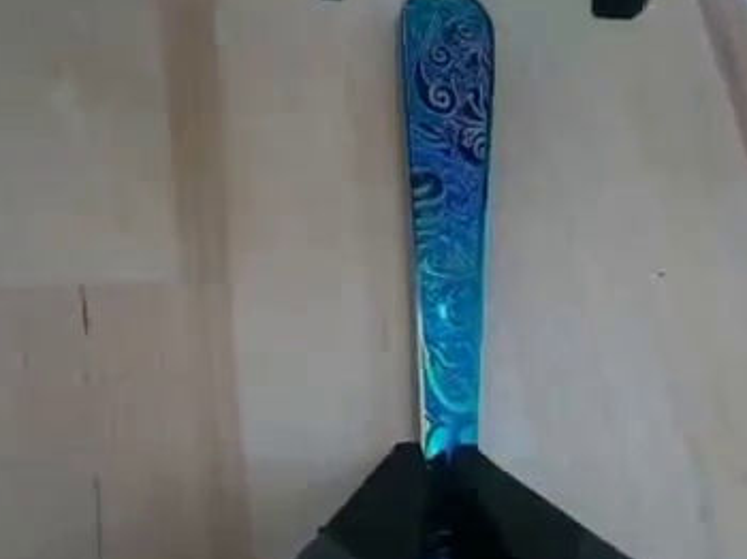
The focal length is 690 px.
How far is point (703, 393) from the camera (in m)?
0.117
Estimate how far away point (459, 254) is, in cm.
11.0
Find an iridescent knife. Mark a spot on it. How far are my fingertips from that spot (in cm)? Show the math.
Where the fingertips would meet: at (440, 477), depth ~ 10.9 cm
Iridescent knife: at (449, 30), depth ~ 12.1 cm
Forward = object depth - fingertip depth = 12.1 - 10.9 = 1.2 cm
Right of the fingertips ~ 0.3 cm
Down from the fingertips ~ -7.6 cm
Total distance = sqrt(forward**2 + right**2 + down**2) = sqrt(1.2**2 + 0.3**2 + (-7.6)**2) = 7.7 cm
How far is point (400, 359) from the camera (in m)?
0.108
